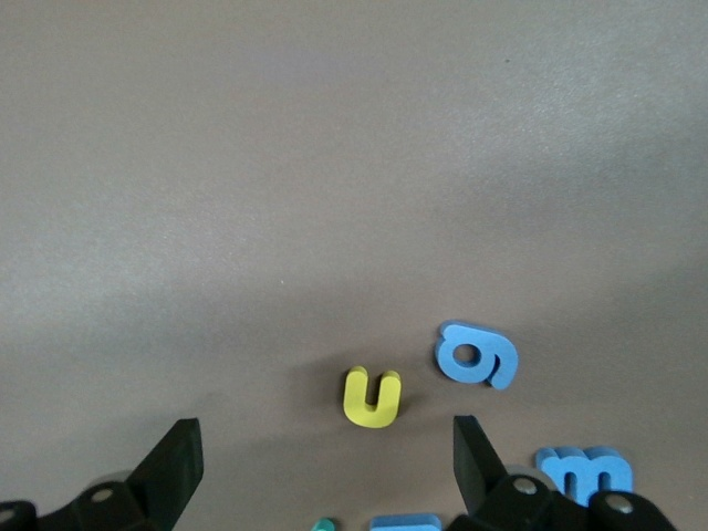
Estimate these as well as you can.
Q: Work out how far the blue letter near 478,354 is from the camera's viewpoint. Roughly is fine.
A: 18 centimeters
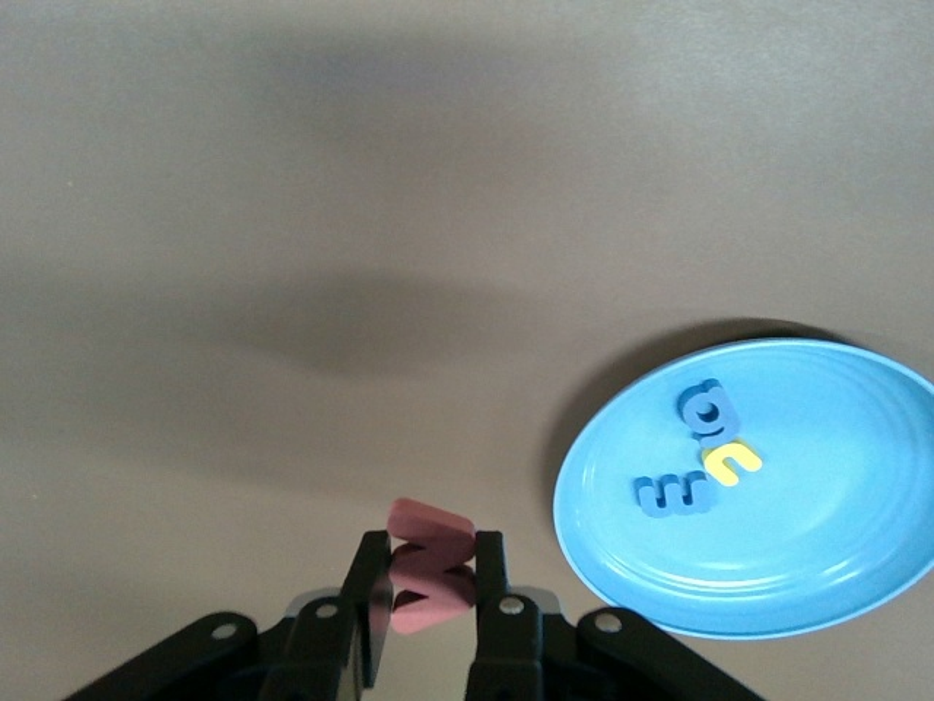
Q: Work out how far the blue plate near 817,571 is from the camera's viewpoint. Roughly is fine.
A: 32 centimeters
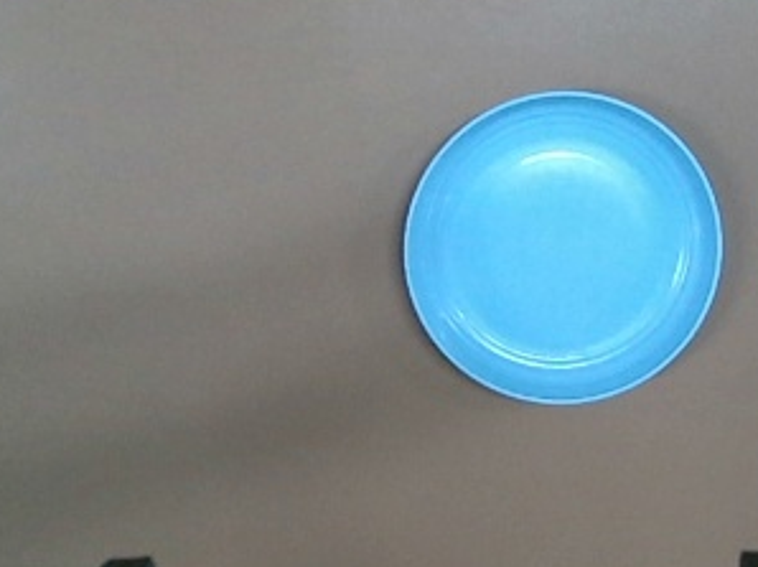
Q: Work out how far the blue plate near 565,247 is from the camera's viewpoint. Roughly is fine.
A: 63 centimeters
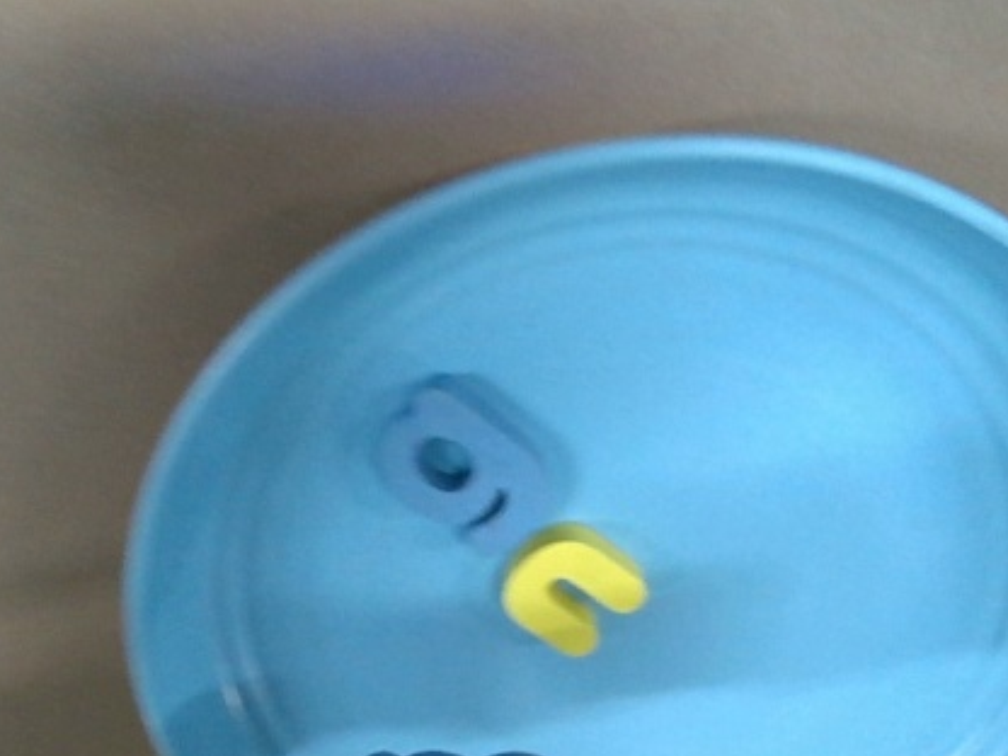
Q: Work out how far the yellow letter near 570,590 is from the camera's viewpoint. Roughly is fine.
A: 19 centimeters
